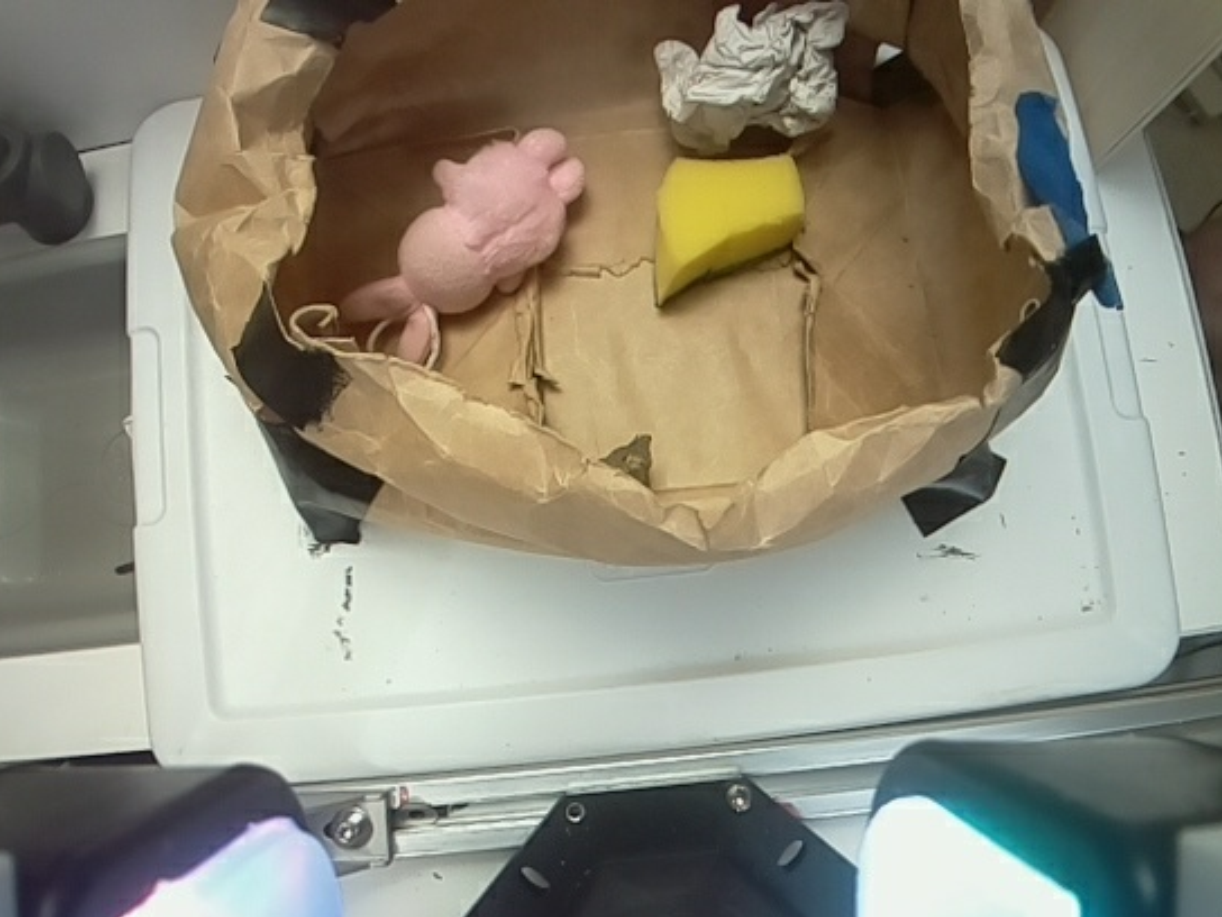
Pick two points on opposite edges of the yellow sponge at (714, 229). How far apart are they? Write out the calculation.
True size ≈ 5.3 cm
Endpoints: (656, 232), (799, 225)
Apparent size = √((799 - 656)² + (232 - 225)²) = 143 px
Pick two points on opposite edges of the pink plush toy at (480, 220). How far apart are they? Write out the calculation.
True size ≈ 9.7 cm
Endpoints: (379, 322), (562, 139)
Apparent size = √((562 - 379)² + (322 - 139)²) = 259 px
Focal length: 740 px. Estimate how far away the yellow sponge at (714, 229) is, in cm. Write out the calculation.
Distance = focal length · true size / apparent size = 740 · 5.3 / 143 = 27.4 cm
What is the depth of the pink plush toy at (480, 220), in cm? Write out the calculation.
Distance = focal length · true size / apparent size = 740 · 9.7 / 259 = 27.7 cm
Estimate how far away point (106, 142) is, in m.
0.330
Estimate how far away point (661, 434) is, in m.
0.288
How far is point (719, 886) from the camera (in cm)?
23.7
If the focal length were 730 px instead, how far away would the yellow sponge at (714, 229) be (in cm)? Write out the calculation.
Distance = focal length · true size / apparent size = 730 · 5.3 / 143 = 27.1 cm
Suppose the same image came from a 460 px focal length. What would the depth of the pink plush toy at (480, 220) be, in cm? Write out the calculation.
Distance = focal length · true size / apparent size = 460 · 9.7 / 259 = 17.2 cm
